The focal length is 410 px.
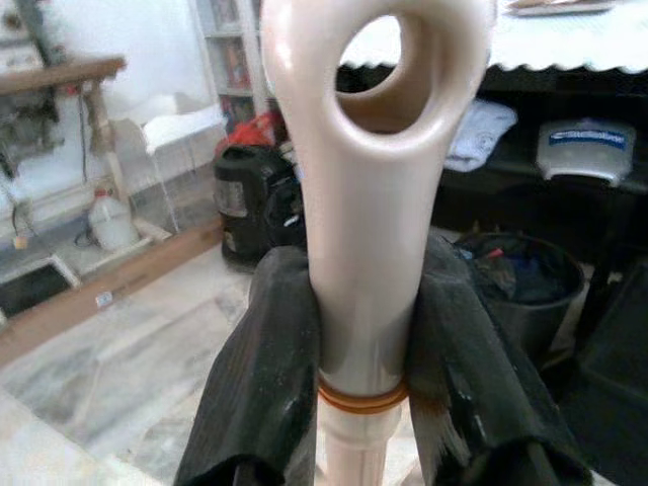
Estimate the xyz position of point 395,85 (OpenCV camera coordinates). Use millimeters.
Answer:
(11, -26, 69)

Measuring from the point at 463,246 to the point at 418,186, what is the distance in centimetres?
96.2

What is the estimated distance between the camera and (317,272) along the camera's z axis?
0.075m

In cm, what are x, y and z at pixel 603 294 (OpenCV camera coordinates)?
(63.4, 12.6, 94.9)

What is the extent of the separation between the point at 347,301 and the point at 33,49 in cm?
154.1

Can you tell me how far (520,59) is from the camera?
0.884 m

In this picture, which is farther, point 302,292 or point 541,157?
point 541,157

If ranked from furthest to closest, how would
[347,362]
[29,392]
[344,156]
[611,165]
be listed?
[29,392] → [611,165] → [347,362] → [344,156]

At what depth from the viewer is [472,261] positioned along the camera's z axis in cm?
93.4

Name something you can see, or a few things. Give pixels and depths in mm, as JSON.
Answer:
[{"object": "cream broom handle", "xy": [366, 253], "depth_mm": 68}]

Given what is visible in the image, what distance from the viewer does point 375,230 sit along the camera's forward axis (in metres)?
0.065

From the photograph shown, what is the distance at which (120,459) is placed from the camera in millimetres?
897

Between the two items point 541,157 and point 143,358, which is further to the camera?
point 143,358

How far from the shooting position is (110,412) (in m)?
0.994

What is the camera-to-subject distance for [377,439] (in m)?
0.109

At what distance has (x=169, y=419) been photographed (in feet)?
3.161

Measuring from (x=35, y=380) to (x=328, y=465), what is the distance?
51.06 inches

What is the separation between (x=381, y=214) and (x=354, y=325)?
0.023m
